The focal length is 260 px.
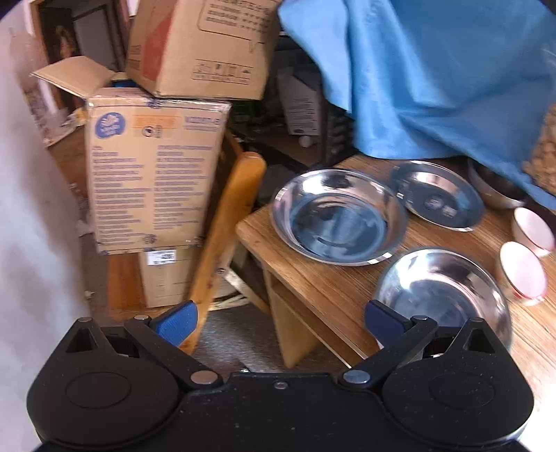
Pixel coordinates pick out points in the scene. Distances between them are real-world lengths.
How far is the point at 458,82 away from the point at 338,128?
0.24 m

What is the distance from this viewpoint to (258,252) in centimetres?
33.5

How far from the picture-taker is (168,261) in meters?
0.53

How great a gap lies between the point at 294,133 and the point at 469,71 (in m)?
0.43

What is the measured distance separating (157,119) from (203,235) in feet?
0.82

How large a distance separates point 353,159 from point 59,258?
1.28m

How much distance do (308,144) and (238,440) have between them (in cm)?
57.8

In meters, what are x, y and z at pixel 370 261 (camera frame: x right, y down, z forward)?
(0.099, 0.024, 0.277)

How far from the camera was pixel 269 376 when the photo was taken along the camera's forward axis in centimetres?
6.1

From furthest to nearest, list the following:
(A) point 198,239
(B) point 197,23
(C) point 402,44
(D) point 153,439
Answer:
(A) point 198,239 → (C) point 402,44 → (B) point 197,23 → (D) point 153,439

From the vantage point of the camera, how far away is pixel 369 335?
24.4cm

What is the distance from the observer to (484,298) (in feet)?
0.73

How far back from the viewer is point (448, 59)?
28.2 cm

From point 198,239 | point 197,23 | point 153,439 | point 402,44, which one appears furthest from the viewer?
point 198,239

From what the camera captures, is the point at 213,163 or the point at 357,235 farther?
the point at 213,163

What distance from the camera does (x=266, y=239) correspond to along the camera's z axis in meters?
0.35

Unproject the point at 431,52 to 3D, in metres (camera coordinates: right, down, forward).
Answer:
(0.250, -0.311, 0.292)

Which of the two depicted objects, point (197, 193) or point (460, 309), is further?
point (197, 193)

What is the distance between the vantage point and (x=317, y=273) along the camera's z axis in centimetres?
30.4

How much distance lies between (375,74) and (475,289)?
0.35m

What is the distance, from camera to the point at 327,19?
25.2 cm

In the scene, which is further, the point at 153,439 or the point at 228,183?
the point at 228,183

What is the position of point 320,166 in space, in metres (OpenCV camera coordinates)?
(0.074, -0.138, 0.468)
